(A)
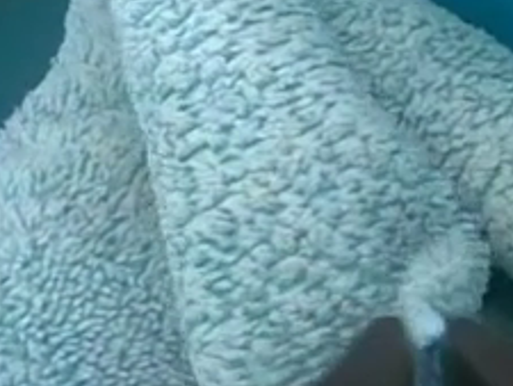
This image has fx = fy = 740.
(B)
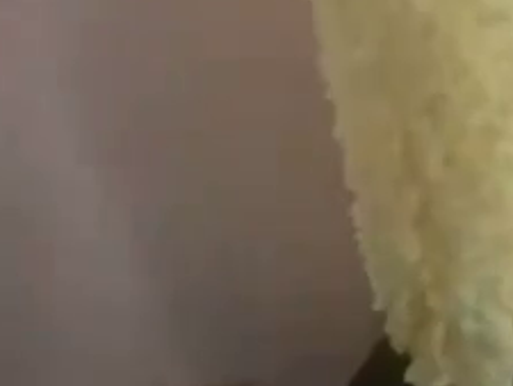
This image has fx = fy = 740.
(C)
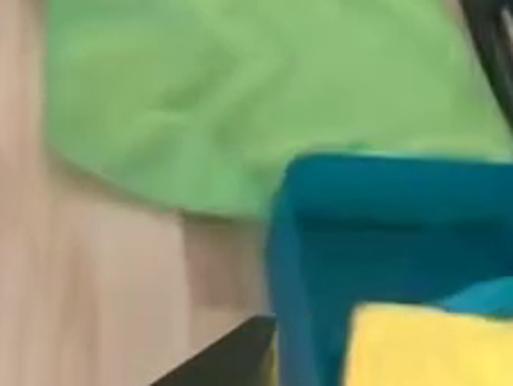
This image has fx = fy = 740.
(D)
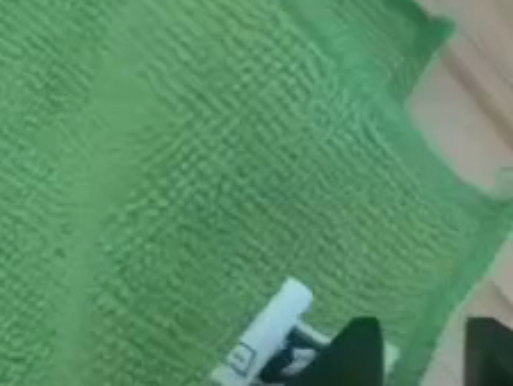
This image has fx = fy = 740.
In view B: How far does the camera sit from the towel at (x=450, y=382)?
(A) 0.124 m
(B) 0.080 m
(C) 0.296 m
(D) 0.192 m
B
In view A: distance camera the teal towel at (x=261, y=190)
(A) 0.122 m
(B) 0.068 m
A
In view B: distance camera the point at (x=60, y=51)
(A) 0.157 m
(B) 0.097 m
B
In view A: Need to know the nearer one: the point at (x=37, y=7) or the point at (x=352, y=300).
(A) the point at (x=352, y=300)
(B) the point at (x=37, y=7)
A
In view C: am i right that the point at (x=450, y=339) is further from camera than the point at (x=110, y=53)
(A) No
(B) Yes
A
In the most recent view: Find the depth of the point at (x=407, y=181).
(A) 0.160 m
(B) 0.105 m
A
